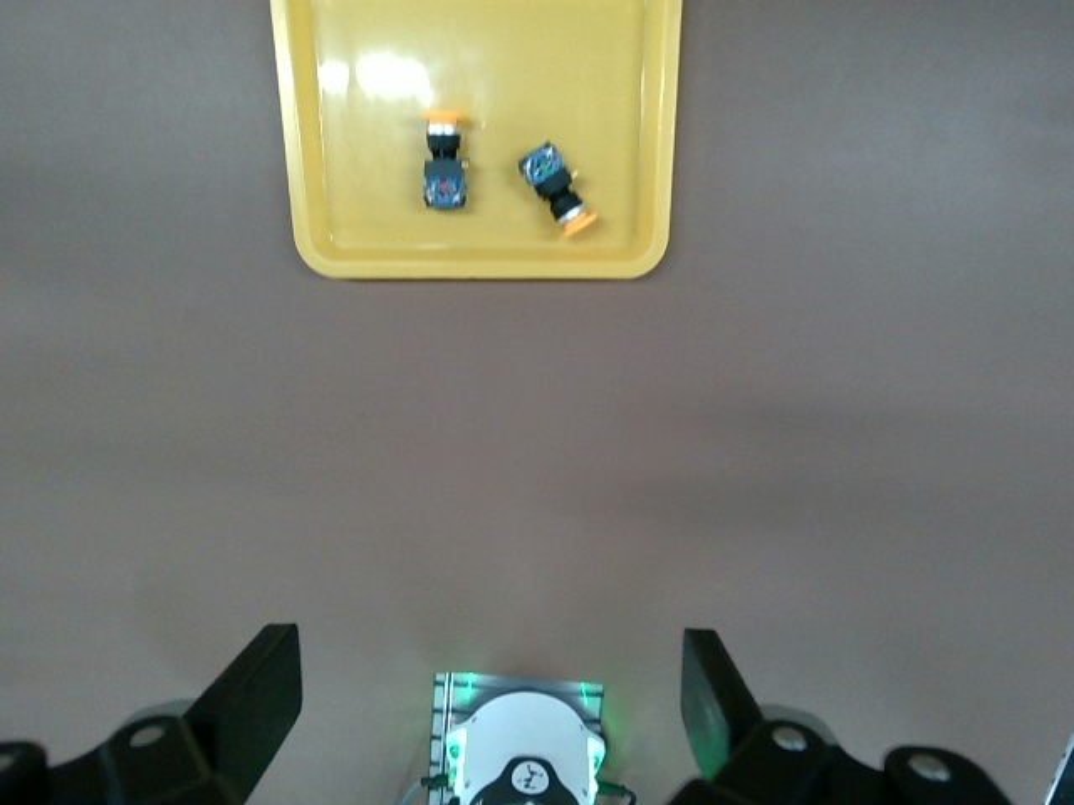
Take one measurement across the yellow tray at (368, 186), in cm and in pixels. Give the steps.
Actual span ~ 33.6 cm
Edges: (284, 140), (675, 140)
Span in pixels = 675 - 284 = 391 px
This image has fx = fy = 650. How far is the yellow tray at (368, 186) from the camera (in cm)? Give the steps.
Depth = focal length * actual span / span in pixels = 650 * 33.6 / 391 = 55.9 cm
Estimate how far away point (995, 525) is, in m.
0.69
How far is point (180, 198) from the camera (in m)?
0.59
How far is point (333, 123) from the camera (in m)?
0.57
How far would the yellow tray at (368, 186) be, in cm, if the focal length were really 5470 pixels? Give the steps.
Depth = focal length * actual span / span in pixels = 5470 * 33.6 / 391 = 470.1 cm
